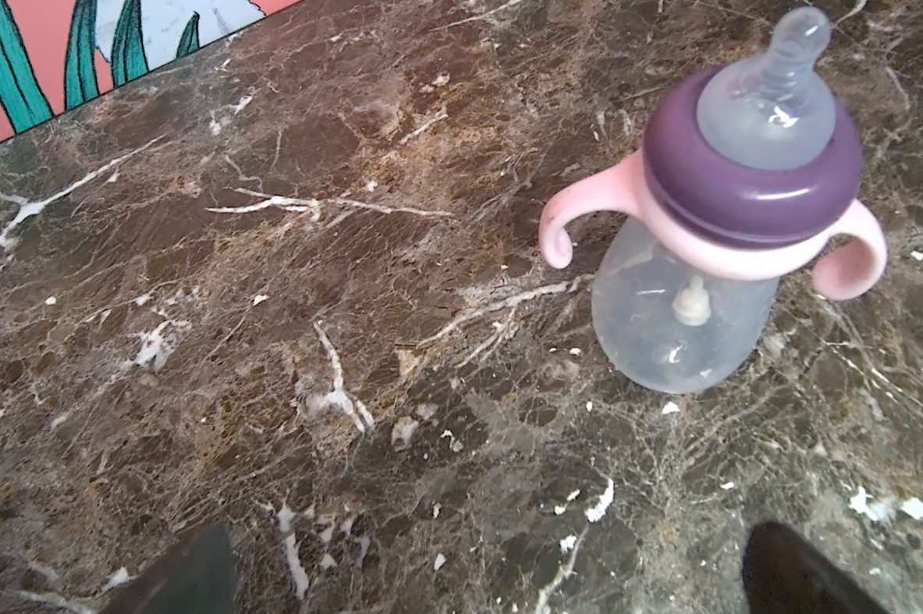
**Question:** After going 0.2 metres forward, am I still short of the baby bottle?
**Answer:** No.

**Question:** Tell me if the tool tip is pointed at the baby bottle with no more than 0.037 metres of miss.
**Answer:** No.

